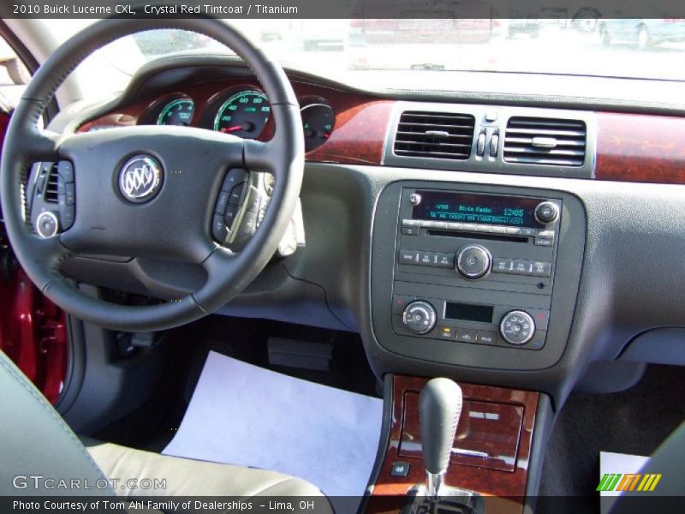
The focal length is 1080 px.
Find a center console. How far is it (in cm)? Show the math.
Pixel: (476, 272)
Edge pixels: (372, 267), (577, 279)
Apparent span = √((577 - 372)² + (279 - 267)²) = 205 px
Real span ≈ 27.0 cm
Depth = focal length × real span / apparent span = 1080 × 27.0 / 205 = 142.2 cm
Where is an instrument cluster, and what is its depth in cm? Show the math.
Pixel: (241, 114)
Edge pixels: (148, 109), (335, 121)
Apparent span = √((335 - 148)² + (121 - 109)²) = 187 px
Real span ≈ 27.3 cm
Depth = focal length × real span / apparent span = 1080 × 27.3 / 187 = 157.7 cm
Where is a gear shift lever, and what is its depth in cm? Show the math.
Pixel: (438, 428)
Edge pixels: (432, 498), (443, 379)
Apparent span = √((443 - 432)² + (498 - 379)²) = 120 px
Real span ≈ 14.5 cm
Depth = focal length × real span / apparent span = 1080 × 14.5 / 120 = 130.5 cm
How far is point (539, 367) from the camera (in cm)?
142.3
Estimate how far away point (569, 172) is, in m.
1.405
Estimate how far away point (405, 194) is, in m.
1.440
